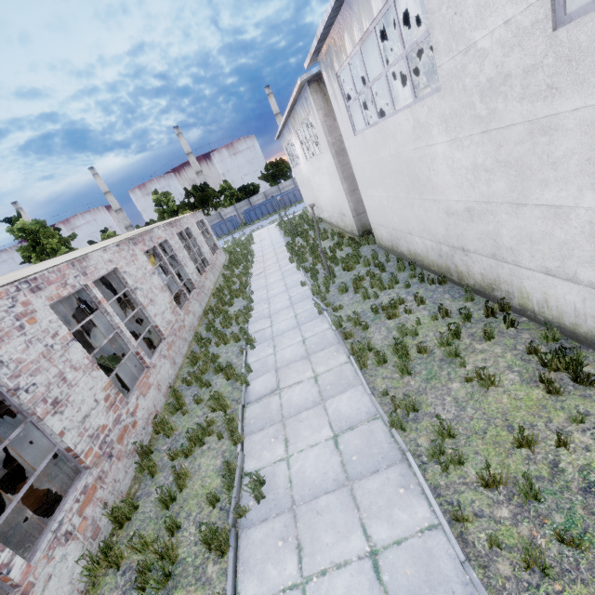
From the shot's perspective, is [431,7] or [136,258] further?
[136,258]

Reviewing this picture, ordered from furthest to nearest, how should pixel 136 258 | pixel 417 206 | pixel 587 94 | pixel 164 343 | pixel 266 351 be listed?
pixel 136 258 > pixel 164 343 > pixel 266 351 > pixel 417 206 > pixel 587 94

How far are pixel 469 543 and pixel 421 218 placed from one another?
25.6ft

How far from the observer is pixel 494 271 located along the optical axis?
685cm

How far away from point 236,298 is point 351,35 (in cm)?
1189

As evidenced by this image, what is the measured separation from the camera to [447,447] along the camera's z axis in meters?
4.75

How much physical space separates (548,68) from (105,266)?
37.4 ft

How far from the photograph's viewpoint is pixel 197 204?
181 ft

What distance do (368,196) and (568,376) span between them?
950cm

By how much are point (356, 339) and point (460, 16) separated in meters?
6.84

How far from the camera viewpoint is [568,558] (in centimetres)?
322

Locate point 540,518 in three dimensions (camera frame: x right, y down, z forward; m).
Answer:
(2.93, 2.66, 3.58)

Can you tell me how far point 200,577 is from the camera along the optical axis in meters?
4.54

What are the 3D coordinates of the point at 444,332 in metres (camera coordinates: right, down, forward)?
(3.23, 0.76, 6.53)

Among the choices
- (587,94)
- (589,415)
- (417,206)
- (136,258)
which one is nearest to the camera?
(587,94)

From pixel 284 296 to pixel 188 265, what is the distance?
24.1 ft

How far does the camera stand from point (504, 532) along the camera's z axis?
3.61 meters

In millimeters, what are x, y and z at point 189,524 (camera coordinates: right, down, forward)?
(-1968, 4131, 5406)

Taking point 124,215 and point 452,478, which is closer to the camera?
point 452,478

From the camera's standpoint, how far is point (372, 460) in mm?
5070

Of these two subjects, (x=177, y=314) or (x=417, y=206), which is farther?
(x=177, y=314)

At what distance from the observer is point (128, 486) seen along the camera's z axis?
6.87 meters

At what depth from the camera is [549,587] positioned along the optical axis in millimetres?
3094
